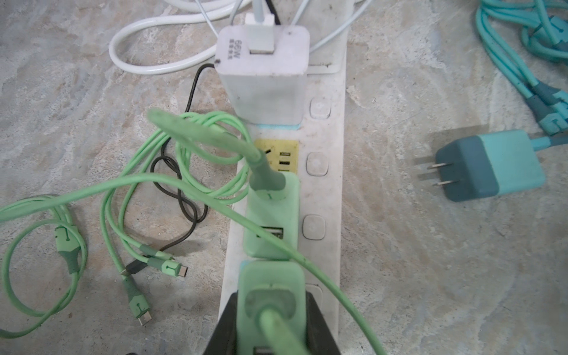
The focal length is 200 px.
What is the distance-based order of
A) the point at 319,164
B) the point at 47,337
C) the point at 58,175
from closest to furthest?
1. the point at 319,164
2. the point at 47,337
3. the point at 58,175

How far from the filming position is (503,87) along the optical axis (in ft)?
0.560

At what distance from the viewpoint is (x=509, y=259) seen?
14.7cm

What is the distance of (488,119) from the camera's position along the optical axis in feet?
0.548

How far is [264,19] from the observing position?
0.305 ft

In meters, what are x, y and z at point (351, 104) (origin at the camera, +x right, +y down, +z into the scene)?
(0.071, -0.074, 0.182)

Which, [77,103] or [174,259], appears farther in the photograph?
[77,103]

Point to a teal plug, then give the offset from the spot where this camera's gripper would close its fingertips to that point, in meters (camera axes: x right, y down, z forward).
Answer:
(492, 166), offset (0.148, -0.067, 0.040)

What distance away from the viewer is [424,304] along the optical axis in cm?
14.7

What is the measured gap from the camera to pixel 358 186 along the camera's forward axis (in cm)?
16.8

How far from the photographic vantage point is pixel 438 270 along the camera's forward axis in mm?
151

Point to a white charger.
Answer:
(264, 70)

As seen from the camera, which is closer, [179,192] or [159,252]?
[159,252]

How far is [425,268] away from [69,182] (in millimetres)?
330

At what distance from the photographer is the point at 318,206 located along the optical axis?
14.3 centimetres

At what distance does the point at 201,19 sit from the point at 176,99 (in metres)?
0.090

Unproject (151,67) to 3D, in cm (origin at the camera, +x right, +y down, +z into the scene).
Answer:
(-12.4, -11.8, 20.3)

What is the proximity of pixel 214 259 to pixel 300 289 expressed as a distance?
0.384 ft

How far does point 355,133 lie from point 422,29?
11.8 centimetres

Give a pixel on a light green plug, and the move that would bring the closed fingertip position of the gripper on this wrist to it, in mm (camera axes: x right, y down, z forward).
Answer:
(272, 295), offset (1, -17, -26)
